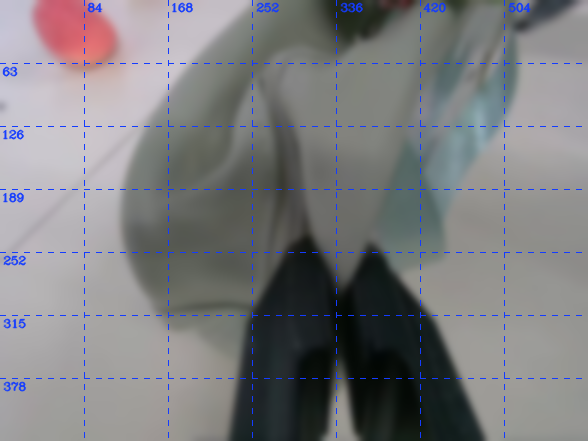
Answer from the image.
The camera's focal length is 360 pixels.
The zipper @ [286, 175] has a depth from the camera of 3.6 inches.
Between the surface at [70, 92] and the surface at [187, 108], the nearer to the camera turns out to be the surface at [187, 108].
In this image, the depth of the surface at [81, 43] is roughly 12.7 inches.
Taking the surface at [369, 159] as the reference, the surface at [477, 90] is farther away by 4.0 inches.
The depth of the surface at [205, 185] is 4.0 inches.
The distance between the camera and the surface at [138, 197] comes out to 4.2 inches.
